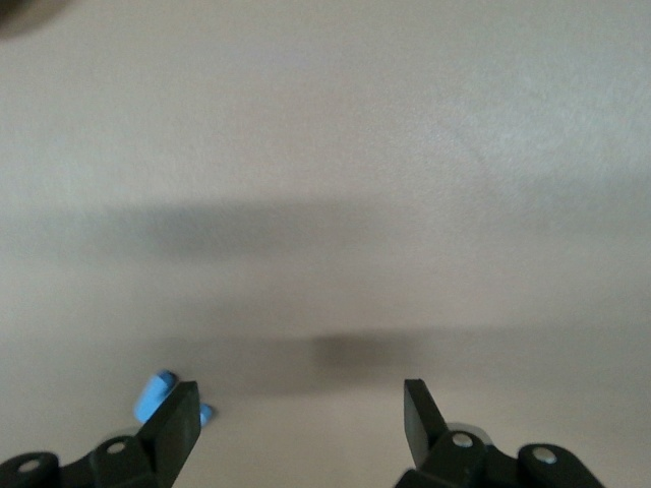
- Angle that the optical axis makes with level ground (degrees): 79
